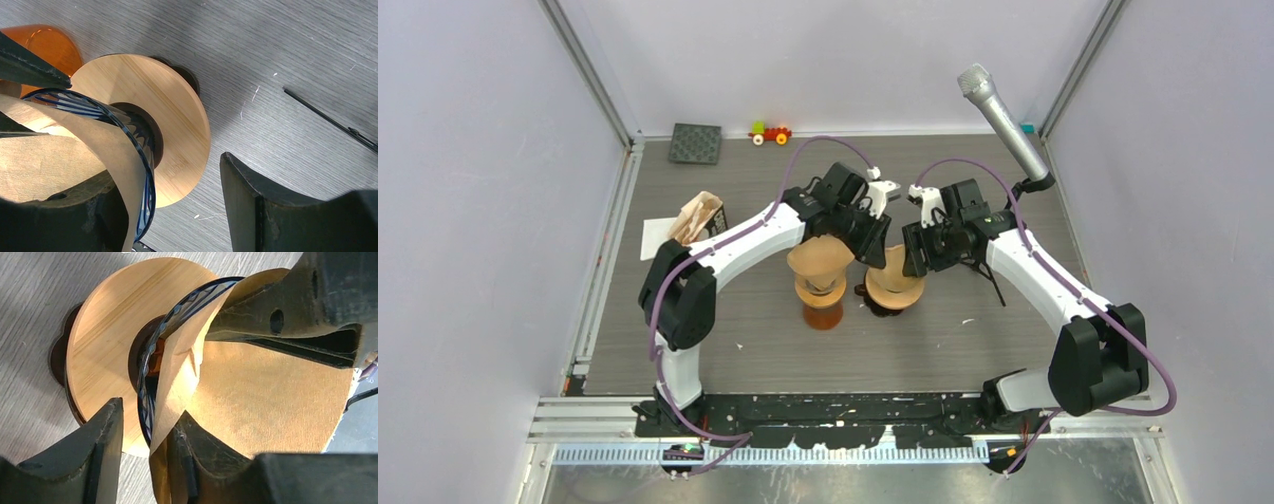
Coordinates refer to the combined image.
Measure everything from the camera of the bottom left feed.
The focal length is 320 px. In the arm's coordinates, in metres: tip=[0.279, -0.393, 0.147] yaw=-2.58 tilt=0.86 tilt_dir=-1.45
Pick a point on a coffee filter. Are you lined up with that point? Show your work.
Coffee filter: pixel (272, 401)
Going straight down, the gripper lands at: (143, 404)
Gap right in the picture ≈ 0.066 m
Gap up in the picture ≈ -0.002 m
Picture right, in the arm's axes = (cos(yaw), sin(yaw)) = (cos(-2.58), sin(-2.58)) = (-0.846, -0.533)
Picture up, in the arm's axes = (-sin(yaw), cos(yaw)) = (0.533, -0.846)
Move = gap right × picture right + gap up × picture up = 0.066 × (-0.846, -0.533) + (-0.002) × (0.533, -0.846) = (-0.057, -0.033) m
Target = tip + move = (0.279, -0.393) + (-0.057, -0.033) = (0.222, -0.426) m
Distance to move = √((-0.057)² + (-0.033)²) = 0.066 m
Lined up (within 0.02 m)? 0.066 ≥ 0.02, so no
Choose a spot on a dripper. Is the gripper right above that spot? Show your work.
Dripper: pixel (105, 335)
Going straight down, the gripper lands at: (143, 404)
Gap right in the picture ≈ -0.006 m
Gap up in the picture ≈ 0.031 m
Picture right, in the arm's axes = (cos(yaw), sin(yaw)) = (cos(-2.58), sin(-2.58)) = (-0.846, -0.533)
Picture up, in the arm's axes = (-sin(yaw), cos(yaw)) = (0.533, -0.846)
Move = gap right × picture right + gap up × picture up = -0.006 × (-0.846, -0.533) + 0.031 × (0.533, -0.846) = (0.022, -0.023) m
Target = tip + move = (0.279, -0.393) + (0.022, -0.023) = (0.301, -0.416) m
Distance to move = √(0.022² + (-0.023)²) = 0.032 m
Lined up (within 0.02 m)? 0.032 ≥ 0.02, so no
